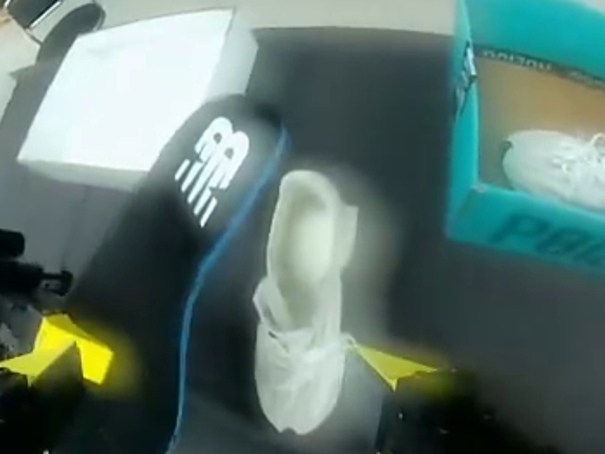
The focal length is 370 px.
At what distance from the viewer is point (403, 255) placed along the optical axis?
43.5cm

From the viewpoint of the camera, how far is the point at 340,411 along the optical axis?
39.8cm

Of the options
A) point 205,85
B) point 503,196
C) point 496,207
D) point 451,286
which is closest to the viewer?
point 503,196

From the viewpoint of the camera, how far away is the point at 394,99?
49.0cm

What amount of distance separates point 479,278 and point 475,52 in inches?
12.62

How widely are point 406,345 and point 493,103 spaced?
337 mm

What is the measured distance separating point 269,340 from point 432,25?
157.8 cm

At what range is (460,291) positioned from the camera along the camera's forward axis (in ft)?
1.338

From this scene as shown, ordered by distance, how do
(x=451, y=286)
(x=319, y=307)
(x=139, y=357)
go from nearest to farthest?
(x=139, y=357)
(x=319, y=307)
(x=451, y=286)

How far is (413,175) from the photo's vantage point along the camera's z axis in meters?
0.457

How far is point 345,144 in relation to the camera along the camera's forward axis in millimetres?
488

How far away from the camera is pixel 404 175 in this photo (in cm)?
45.9

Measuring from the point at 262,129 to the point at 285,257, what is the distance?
22.1cm

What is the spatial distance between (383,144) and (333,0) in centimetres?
146.3

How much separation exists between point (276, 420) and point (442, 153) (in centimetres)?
38.1

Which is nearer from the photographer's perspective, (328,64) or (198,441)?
(198,441)

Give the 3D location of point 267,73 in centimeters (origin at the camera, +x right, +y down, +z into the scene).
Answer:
(-4.8, -24.5, 55.0)

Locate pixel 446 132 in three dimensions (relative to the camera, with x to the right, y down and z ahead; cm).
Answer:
(20.1, -12.3, 46.2)

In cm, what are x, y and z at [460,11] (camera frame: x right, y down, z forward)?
(20.2, -24.5, 35.1)

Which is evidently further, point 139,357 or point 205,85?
point 205,85

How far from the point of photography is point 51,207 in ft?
1.915

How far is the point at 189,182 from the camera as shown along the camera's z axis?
17.8 centimetres

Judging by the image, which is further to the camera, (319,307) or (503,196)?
(319,307)
